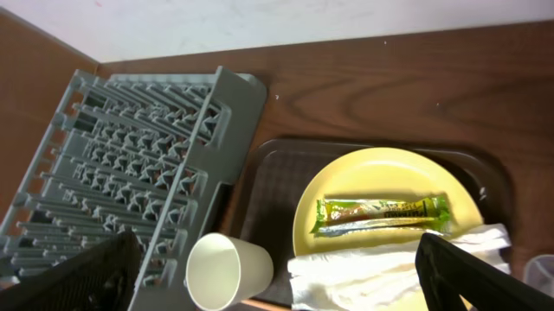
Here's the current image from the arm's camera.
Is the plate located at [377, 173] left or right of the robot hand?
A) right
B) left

A

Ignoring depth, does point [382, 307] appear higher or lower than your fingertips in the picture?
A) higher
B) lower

B

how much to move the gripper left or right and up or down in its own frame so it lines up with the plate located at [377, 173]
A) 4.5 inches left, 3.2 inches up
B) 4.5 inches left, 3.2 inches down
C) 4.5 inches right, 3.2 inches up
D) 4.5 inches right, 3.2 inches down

D

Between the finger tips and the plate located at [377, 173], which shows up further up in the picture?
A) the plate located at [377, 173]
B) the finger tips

A

